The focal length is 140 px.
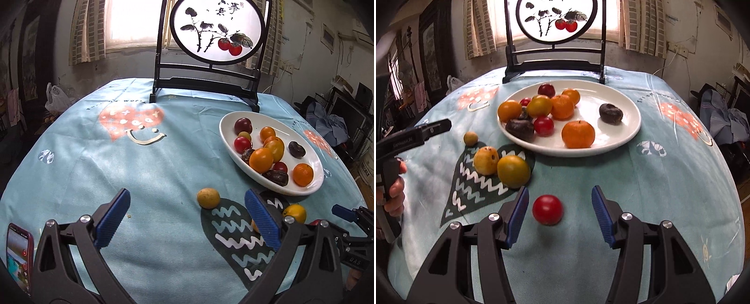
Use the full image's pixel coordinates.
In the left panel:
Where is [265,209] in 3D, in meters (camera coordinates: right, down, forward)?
(0.052, 0.041, 0.079)

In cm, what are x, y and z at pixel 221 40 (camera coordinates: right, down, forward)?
(10.9, -33.8, 34.6)

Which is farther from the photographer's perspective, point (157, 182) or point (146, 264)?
point (157, 182)

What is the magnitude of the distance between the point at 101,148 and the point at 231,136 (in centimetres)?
24.9

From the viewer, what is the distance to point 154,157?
0.743 ft

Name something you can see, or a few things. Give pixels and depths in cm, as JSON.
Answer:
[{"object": "yellowish fruit", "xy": [208, 198], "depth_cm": 16.0}]

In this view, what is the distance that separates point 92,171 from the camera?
183mm

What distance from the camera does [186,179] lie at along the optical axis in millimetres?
202

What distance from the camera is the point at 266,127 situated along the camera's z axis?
10.85 inches

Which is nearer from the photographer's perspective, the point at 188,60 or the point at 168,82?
the point at 168,82

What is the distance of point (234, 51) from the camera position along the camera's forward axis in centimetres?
36.2

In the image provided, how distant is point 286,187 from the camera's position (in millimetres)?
196

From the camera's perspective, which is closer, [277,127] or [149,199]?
[149,199]

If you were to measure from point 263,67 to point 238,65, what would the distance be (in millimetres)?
211

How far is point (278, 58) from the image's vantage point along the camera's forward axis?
2.409 ft

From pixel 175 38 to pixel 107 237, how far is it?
19.90 inches

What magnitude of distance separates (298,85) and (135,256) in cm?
157.5

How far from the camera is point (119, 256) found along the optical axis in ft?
0.35
